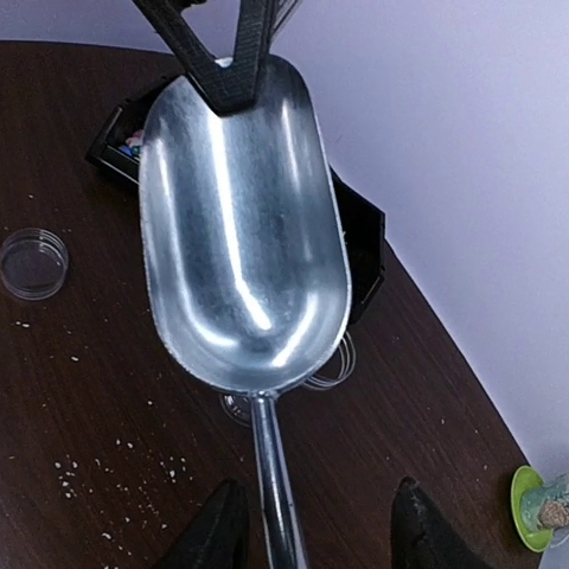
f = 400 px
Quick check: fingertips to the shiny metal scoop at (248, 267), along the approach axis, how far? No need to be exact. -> That'd be 0.05 m.
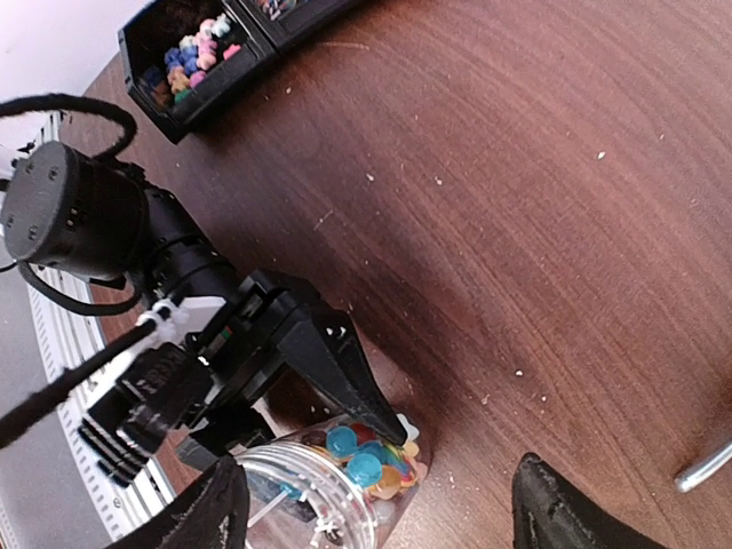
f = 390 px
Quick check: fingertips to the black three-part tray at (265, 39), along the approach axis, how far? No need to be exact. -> That'd be 0.26 m.
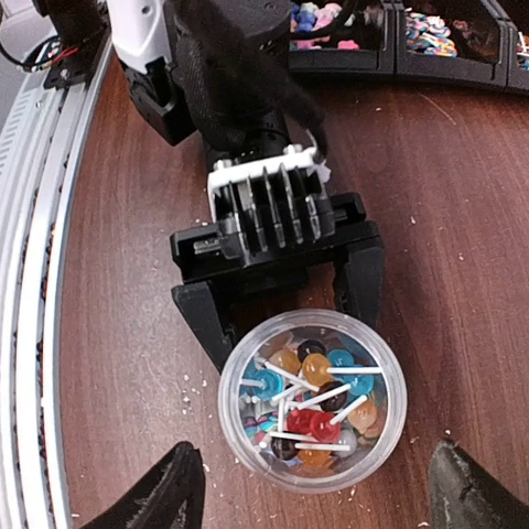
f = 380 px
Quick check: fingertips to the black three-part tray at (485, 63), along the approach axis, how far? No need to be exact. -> That'd be 0.30 m.
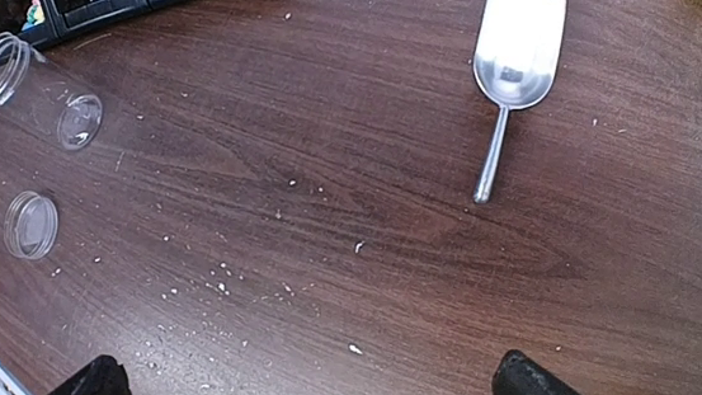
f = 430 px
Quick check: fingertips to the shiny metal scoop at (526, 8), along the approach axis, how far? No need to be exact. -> That'd be 0.21 m.
